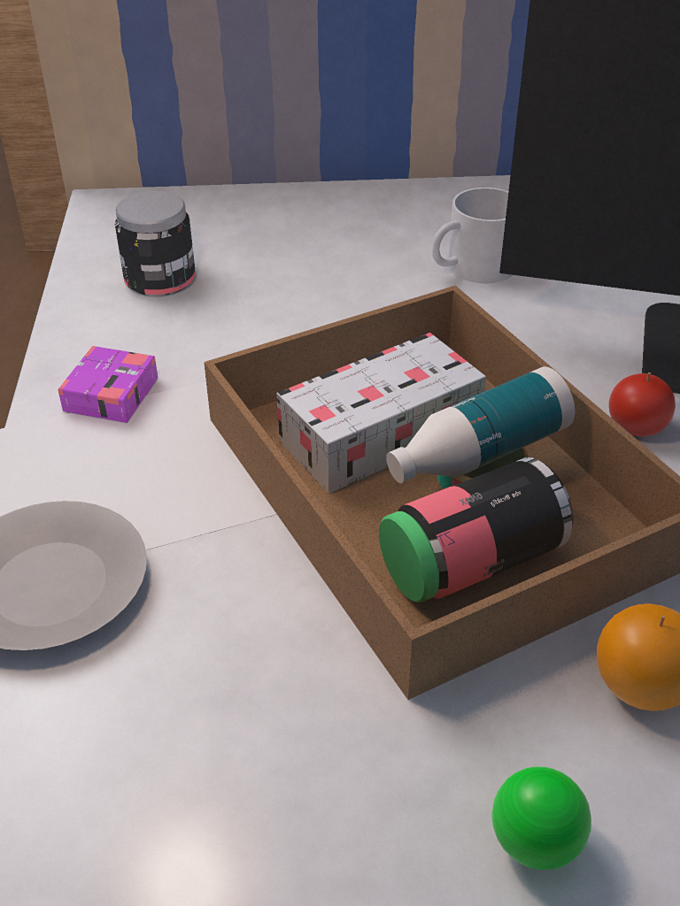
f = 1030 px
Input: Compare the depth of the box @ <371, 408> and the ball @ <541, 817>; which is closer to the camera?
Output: The ball
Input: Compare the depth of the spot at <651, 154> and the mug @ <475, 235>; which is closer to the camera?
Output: The spot at <651, 154>
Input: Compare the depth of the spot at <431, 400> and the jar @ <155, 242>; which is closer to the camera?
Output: The spot at <431, 400>
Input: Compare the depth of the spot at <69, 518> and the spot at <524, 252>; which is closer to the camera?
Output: The spot at <69, 518>
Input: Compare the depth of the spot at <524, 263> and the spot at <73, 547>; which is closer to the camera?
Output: The spot at <73, 547>
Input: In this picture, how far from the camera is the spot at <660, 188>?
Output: 41.5 inches
